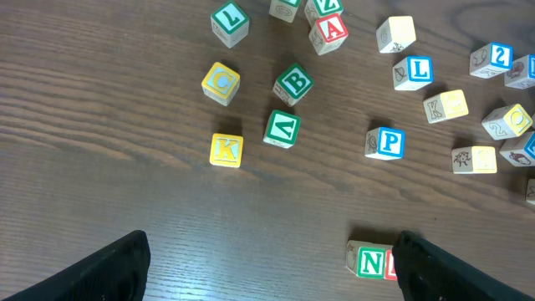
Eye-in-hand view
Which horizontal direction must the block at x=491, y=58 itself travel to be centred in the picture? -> left
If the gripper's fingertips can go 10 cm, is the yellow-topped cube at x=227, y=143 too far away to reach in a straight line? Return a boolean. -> true
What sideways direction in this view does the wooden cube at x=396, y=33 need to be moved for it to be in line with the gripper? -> left
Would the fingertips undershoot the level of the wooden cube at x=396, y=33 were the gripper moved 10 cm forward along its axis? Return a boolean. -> true
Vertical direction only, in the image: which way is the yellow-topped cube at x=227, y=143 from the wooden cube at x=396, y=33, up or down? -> down
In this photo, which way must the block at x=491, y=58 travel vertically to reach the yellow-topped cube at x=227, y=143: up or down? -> down
